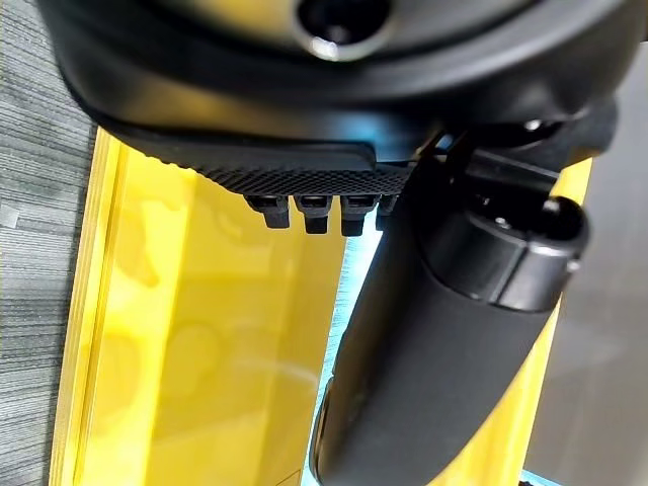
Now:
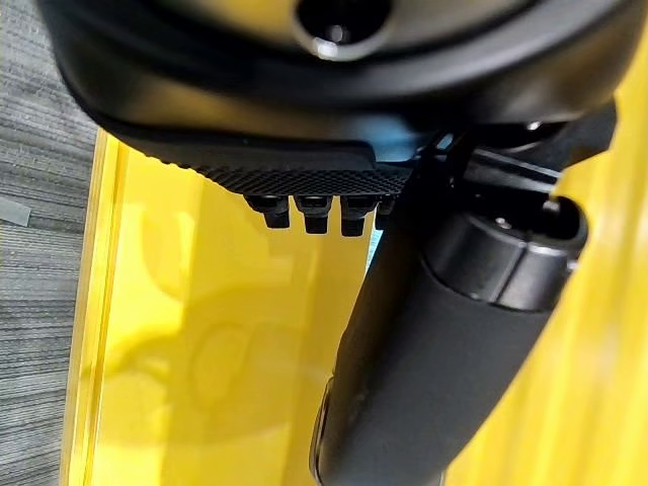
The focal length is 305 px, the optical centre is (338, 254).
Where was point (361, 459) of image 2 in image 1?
on the gripper
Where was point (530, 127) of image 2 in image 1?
on the gripper
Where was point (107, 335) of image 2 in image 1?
[100, 334]
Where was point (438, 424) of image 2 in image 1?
on the gripper
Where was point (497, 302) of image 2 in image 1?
on the gripper
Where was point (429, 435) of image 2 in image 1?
on the gripper
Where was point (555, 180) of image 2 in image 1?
on the gripper
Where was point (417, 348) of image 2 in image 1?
on the gripper
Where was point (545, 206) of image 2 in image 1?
on the gripper
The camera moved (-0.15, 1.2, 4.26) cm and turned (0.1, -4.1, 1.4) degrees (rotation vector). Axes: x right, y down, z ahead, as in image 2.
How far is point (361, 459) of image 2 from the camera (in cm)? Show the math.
Same point in image 1: it moves with the camera, so can't triangulate
Estimated depth ≈ 8.5 cm
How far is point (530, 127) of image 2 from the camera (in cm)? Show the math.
Same point in image 1: it moves with the camera, so can't triangulate
Estimated depth ≈ 5.0 cm
